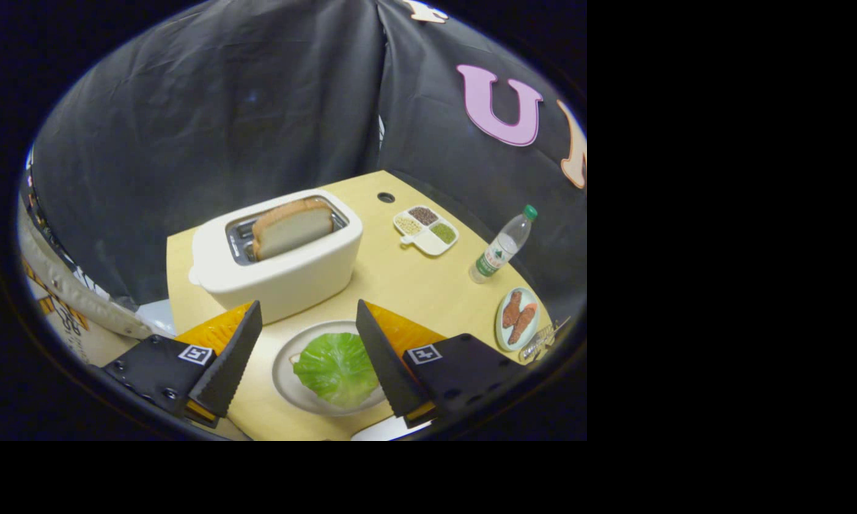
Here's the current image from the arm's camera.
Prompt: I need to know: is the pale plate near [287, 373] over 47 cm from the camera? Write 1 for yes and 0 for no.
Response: 0

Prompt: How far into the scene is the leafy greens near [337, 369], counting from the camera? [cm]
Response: It's roughly 19.3 cm from the lens.

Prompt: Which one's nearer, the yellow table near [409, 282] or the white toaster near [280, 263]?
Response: The white toaster, it seems.

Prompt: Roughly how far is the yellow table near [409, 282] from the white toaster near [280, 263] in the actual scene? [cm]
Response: I'd say 27.5 cm.

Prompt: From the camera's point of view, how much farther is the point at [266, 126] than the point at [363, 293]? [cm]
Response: 29.6 cm, approximately.

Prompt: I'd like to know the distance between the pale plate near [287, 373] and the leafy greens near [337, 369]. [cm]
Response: I get 7.1 cm.

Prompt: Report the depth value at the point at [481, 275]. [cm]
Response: I'd estimate 26.1 cm.

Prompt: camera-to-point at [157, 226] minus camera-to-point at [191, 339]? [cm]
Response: It's 62.7 cm deeper.

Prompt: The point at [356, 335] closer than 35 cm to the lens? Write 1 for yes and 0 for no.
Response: 1

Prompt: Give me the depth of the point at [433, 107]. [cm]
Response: Approximately 40.4 cm.

